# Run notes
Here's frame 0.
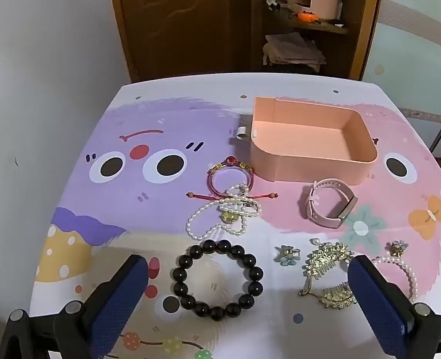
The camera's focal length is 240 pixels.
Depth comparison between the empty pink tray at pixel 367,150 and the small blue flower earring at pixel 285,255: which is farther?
the empty pink tray
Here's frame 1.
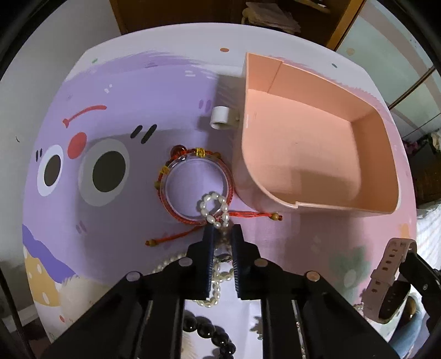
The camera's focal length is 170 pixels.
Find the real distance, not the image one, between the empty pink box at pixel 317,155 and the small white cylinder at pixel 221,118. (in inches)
4.1 in
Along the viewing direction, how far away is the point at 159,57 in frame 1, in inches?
6.7 in
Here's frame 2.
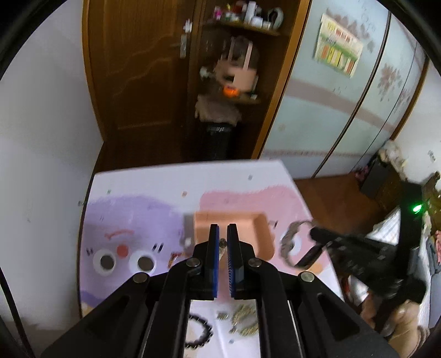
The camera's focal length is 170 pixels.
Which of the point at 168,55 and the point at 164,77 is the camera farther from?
the point at 164,77
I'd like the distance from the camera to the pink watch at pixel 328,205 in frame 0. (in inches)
10.9 in
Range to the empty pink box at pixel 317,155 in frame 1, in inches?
5.8 in
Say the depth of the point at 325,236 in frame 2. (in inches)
7.3 in
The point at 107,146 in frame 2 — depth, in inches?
55.2 in
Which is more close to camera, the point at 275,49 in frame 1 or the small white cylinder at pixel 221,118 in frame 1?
the small white cylinder at pixel 221,118 in frame 1
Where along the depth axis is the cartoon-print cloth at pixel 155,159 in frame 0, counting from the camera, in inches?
13.8 in
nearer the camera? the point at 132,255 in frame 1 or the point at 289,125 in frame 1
the point at 132,255 in frame 1
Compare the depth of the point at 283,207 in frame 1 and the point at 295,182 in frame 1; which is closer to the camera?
the point at 283,207 in frame 1
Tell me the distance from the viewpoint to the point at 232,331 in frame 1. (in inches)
4.3 in
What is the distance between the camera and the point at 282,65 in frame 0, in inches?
43.6 in
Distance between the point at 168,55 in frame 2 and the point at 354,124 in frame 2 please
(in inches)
63.9 in
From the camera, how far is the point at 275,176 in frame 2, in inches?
22.0 in
